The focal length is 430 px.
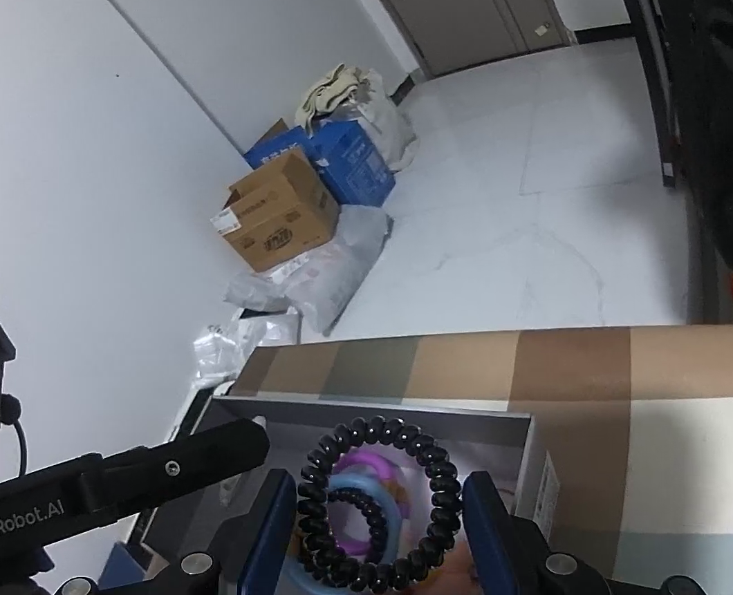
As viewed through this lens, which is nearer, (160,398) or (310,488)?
(310,488)

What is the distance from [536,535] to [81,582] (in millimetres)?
99

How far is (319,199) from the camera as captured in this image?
1100mm

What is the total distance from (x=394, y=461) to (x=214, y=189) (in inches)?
45.35

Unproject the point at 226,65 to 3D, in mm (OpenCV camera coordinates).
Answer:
(-464, -797, 1227)

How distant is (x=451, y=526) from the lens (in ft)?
0.342

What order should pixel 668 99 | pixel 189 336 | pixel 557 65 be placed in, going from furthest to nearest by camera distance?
pixel 557 65 → pixel 189 336 → pixel 668 99

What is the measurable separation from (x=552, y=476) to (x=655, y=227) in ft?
2.741

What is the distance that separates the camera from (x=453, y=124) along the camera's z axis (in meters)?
1.586

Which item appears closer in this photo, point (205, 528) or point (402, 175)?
point (205, 528)

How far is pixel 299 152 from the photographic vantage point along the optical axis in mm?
1115

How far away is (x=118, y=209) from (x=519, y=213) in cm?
99.3

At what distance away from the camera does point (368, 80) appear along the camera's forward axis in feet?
4.400

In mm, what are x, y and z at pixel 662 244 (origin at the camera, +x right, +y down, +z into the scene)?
(589, -133, 706)

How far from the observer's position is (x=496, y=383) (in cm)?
21.3

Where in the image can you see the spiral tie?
[376, 513]

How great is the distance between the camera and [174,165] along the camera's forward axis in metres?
1.066

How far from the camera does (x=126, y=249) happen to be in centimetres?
94.1
